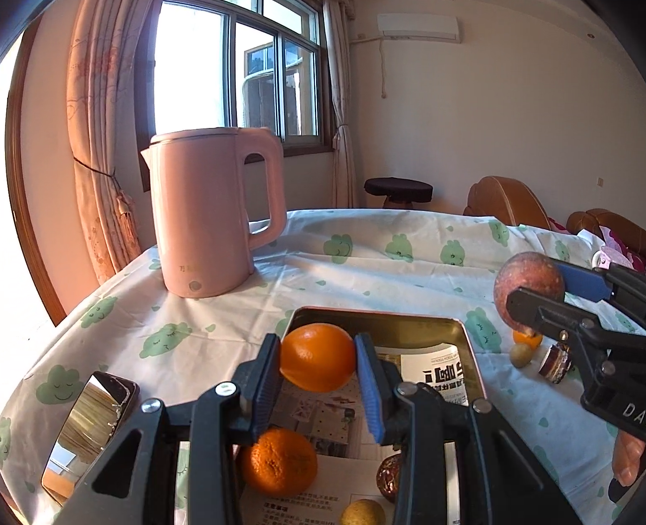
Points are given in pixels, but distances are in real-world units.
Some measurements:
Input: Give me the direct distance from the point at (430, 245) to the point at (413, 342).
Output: Roughly 0.214 m in a straight line.
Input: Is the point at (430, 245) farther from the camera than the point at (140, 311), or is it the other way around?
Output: The point at (430, 245) is further.
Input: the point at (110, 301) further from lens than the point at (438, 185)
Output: no
